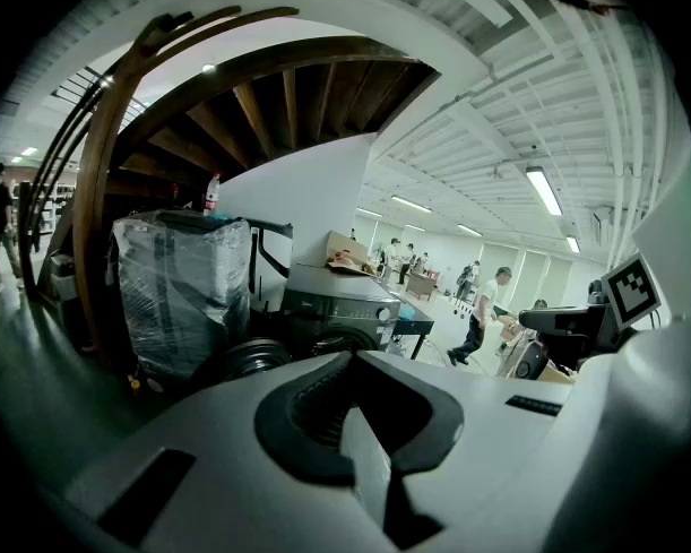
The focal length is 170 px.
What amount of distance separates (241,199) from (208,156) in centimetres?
61.8

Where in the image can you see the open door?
(242, 360)

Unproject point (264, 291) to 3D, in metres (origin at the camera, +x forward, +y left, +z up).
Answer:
(1.439, 0.726, -0.135)

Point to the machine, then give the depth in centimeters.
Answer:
(337, 310), 75.8 centimeters

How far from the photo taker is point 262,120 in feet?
3.076

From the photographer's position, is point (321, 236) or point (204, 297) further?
point (321, 236)

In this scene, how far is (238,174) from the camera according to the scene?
1482 millimetres

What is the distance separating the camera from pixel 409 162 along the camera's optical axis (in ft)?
7.738

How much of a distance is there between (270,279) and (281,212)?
81.7 cm

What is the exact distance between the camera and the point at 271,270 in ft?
4.729

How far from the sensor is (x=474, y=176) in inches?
81.61

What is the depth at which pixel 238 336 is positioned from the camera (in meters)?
0.854

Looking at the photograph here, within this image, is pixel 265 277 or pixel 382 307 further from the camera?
pixel 265 277

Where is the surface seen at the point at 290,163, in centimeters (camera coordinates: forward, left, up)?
(160.2, 60.6, 123.3)

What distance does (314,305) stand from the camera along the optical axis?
734 millimetres

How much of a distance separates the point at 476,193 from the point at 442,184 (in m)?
0.697

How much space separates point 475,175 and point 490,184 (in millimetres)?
356

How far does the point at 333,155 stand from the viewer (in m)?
1.703

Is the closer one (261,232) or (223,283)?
(223,283)
